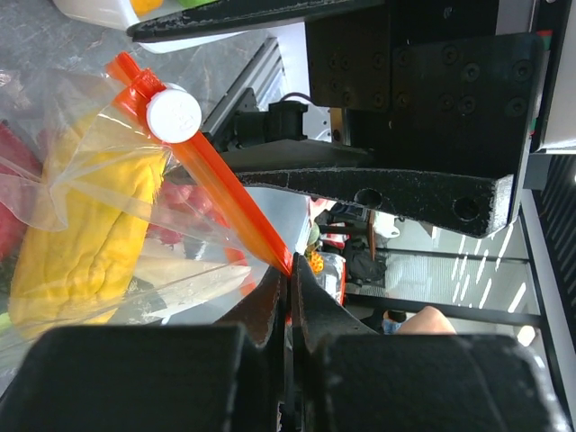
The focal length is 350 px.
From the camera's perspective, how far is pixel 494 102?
4.33 inches

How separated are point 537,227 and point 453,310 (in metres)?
1.31

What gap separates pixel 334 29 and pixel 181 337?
151 millimetres

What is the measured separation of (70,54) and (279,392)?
0.38 metres

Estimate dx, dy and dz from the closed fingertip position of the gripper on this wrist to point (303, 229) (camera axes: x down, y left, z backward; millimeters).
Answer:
(20, -34, -931)

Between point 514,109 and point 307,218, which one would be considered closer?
point 514,109

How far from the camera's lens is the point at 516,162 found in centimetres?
11.1

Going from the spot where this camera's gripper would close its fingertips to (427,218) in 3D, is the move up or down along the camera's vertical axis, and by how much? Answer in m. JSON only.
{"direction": "up", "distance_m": 0.018}

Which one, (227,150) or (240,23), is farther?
(227,150)

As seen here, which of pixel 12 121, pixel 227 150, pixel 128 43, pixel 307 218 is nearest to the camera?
pixel 12 121

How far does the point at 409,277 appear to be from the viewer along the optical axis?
4.15 m

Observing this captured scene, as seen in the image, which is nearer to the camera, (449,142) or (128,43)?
(449,142)

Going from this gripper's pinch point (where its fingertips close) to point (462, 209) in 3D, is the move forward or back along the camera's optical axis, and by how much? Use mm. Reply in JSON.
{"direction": "back", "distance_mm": 32}

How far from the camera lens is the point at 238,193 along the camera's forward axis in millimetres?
123

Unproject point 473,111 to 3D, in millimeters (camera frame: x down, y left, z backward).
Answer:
(-35, -60, -116)

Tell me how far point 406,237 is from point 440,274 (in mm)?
586

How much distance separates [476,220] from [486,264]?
451.3 cm

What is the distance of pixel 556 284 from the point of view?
344.0 cm

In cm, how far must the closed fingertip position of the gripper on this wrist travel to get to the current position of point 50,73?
28.8

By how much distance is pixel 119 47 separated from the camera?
37.8 centimetres

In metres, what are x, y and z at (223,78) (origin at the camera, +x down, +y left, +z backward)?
(-0.233, 0.117, -0.591)

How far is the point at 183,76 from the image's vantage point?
1.600 ft

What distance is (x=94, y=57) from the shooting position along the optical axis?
0.35 meters

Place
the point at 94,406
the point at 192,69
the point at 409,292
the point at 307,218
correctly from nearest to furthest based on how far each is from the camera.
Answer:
the point at 94,406, the point at 192,69, the point at 307,218, the point at 409,292

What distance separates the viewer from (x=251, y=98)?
67.8cm

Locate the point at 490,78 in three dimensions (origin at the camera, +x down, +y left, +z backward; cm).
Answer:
(-4.3, -6.1, -10.8)

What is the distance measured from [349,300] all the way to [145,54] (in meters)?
3.77
